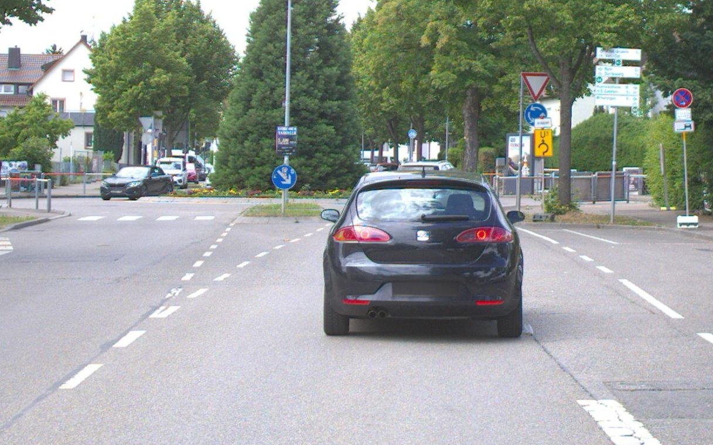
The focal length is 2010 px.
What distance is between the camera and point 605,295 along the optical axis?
75.2 ft

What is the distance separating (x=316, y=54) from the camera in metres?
72.0

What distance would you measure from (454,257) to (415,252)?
0.32 m

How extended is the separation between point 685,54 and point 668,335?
2965 cm

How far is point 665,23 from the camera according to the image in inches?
1829

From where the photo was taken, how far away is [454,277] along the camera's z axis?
53.9ft

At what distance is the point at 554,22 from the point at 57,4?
11.6m

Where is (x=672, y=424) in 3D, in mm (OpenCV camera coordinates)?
(1870, 1186, 11872)

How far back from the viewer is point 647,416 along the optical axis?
12.2m

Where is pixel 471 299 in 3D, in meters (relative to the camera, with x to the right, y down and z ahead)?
(0.92, 0.61, 16.12)

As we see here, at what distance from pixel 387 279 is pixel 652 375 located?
107 inches

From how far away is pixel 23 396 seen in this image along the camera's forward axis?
1316 centimetres

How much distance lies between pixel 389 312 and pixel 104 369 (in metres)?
2.73

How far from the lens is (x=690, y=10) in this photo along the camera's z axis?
47.7 metres

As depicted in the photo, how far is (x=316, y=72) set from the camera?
71.7 m

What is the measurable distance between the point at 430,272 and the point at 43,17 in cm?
3204

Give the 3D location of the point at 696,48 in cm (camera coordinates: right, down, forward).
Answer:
(791, -402, 4654)

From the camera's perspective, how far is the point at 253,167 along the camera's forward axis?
72.0 metres
